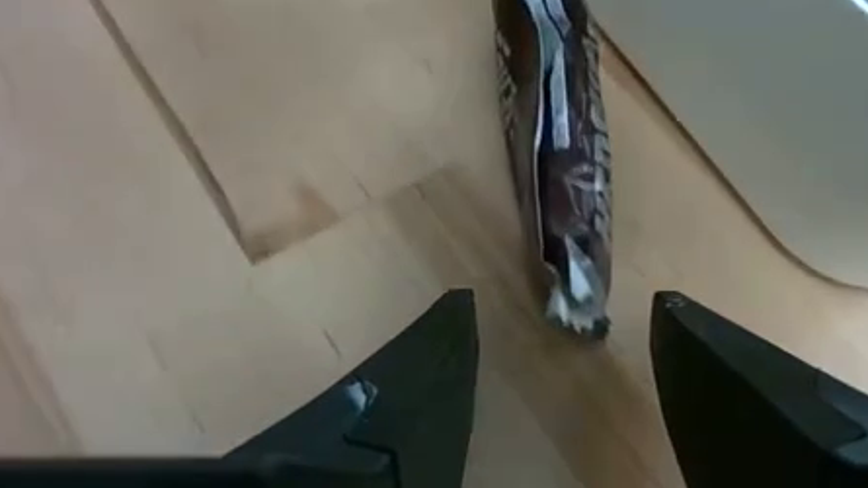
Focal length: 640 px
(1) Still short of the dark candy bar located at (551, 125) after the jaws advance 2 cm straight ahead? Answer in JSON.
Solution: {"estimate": false}
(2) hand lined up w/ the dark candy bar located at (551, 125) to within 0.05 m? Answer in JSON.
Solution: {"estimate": true}
